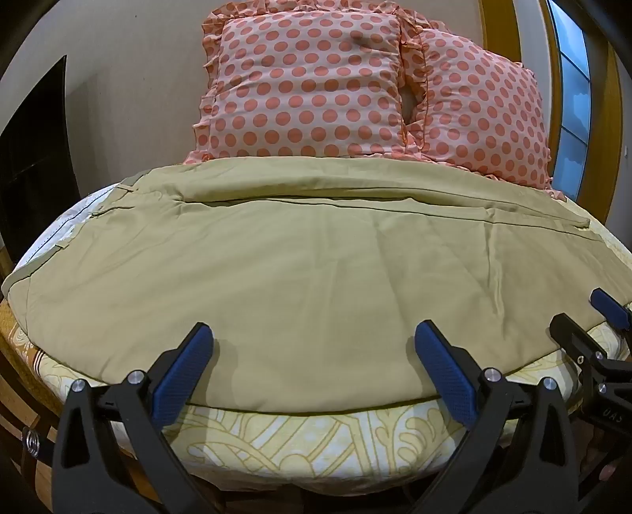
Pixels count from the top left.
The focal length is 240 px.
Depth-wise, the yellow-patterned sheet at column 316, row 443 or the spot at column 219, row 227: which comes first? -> yellow-patterned sheet at column 316, row 443
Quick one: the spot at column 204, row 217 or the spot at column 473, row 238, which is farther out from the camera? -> spot at column 204, row 217
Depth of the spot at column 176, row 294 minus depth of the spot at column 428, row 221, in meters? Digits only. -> -0.079
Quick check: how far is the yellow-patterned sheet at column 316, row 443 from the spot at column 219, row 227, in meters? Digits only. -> 0.188
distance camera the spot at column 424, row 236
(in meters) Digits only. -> 0.192
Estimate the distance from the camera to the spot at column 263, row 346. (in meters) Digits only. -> 0.110
